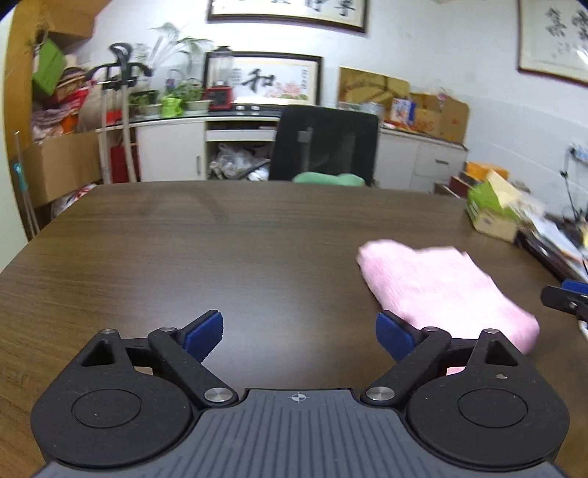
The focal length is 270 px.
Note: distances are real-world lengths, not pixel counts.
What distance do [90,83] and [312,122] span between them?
65.14 inches

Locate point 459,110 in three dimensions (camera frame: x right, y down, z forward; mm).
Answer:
(1041, -910, 1411)

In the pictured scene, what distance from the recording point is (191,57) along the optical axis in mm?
1438

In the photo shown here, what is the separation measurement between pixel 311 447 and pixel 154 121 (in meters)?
1.566

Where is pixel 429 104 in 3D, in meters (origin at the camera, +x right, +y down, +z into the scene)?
(0.870, -0.977, 1.513)

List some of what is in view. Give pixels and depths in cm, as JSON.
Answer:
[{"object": "pink towel", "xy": [441, 291], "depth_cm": 24.4}]

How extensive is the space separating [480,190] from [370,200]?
0.852 ft

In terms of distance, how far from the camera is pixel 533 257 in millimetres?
384

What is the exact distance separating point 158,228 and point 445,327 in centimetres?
36.4

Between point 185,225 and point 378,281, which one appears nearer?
point 378,281

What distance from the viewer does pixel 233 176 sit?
1425mm

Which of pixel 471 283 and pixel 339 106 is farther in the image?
pixel 339 106

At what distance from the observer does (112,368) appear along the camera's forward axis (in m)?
0.060

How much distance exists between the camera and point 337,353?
207mm

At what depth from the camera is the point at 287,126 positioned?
3.502 ft

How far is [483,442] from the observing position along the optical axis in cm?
3.6

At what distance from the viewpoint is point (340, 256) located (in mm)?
329
